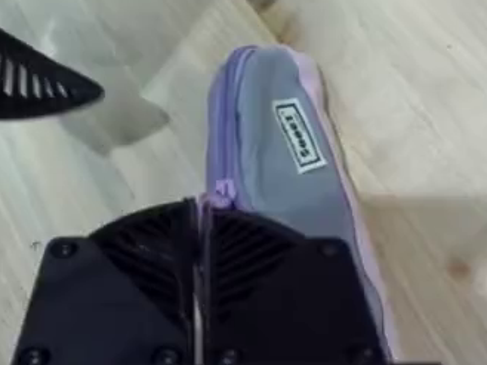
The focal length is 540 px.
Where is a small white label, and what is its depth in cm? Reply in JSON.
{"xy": [293, 121], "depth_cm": 27.3}
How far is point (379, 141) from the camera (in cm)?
32.5
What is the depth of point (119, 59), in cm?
38.2
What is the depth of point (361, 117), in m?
0.329
